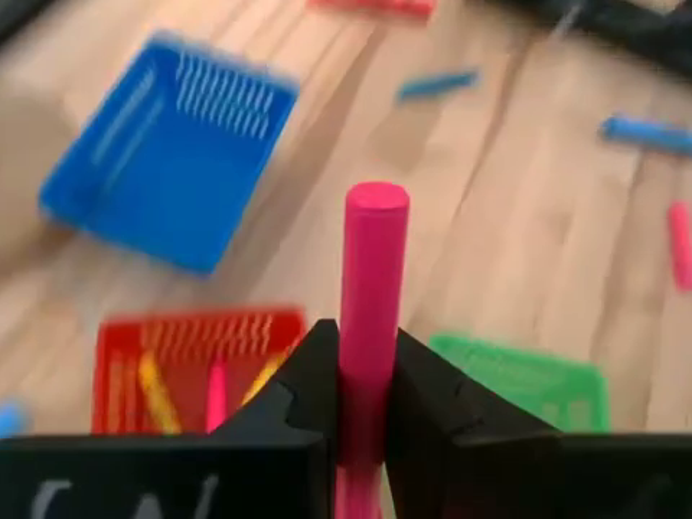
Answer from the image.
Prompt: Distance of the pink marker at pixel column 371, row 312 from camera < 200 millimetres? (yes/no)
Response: yes

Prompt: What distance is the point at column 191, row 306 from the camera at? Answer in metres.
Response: 0.311 metres

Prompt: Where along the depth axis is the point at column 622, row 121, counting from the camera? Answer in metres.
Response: 0.454 metres

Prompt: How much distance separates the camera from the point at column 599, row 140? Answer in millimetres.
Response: 456 millimetres

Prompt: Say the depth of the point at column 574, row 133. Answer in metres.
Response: 0.453 metres

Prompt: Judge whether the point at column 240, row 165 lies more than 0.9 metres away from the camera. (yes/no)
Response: no

